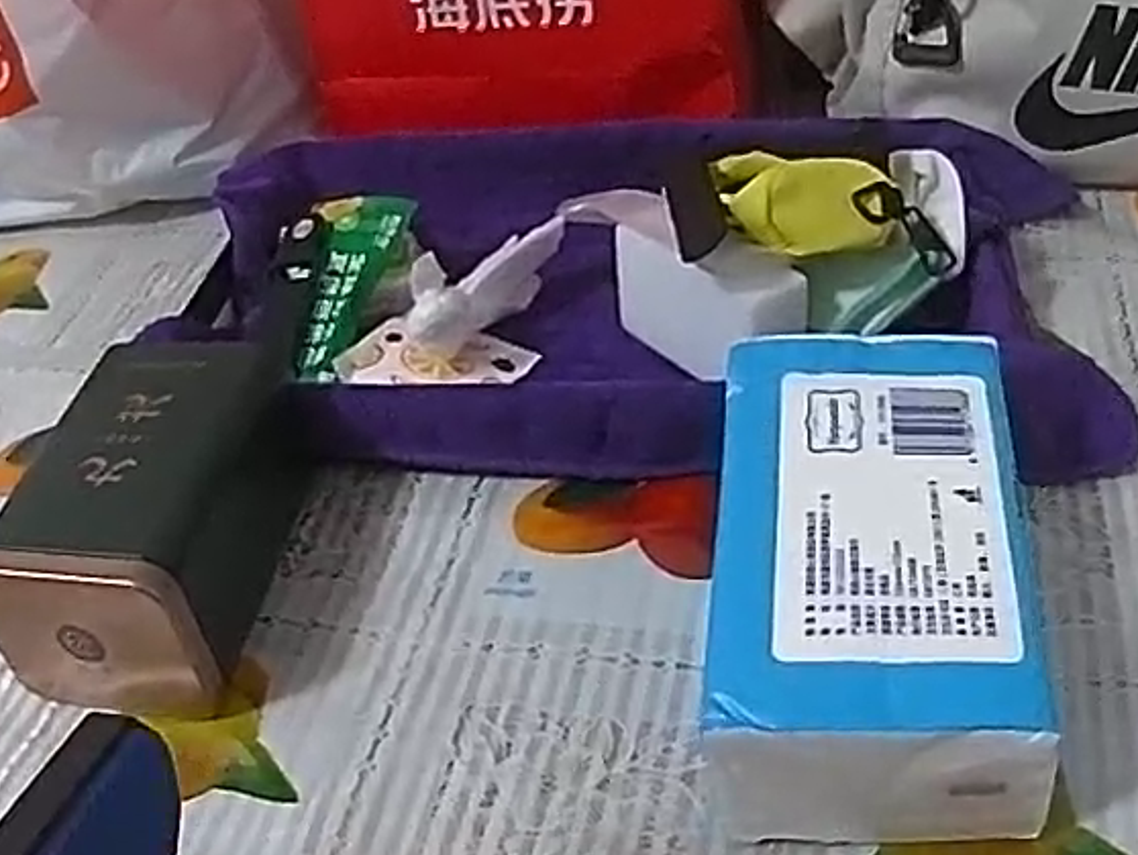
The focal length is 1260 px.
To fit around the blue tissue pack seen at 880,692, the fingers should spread 3.4 inches.
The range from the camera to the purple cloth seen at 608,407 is 17.1 inches.
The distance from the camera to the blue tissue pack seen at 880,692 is 11.8 inches.
